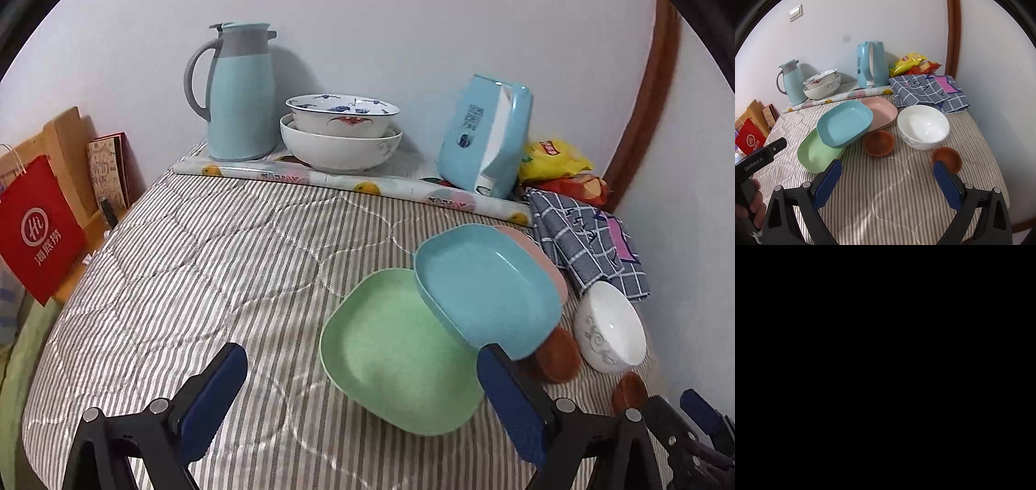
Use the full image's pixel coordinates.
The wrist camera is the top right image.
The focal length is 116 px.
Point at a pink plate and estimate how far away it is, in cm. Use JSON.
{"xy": [883, 112], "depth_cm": 37.1}
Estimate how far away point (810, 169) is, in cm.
22.3
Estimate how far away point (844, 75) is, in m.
0.550
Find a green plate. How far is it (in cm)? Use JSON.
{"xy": [817, 152], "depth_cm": 27.3}
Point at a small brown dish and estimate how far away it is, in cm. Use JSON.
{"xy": [878, 144], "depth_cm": 28.1}
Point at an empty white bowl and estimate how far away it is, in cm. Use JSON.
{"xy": [923, 127], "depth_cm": 29.1}
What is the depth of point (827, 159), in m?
0.259
